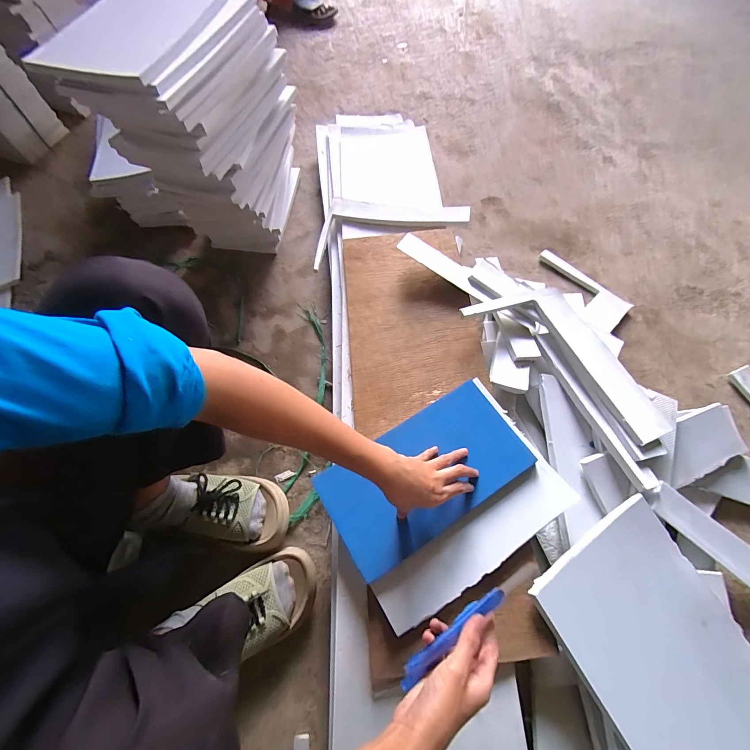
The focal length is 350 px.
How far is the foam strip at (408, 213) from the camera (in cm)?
74.0
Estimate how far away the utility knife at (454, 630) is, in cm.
36.0
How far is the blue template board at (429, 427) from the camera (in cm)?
49.8
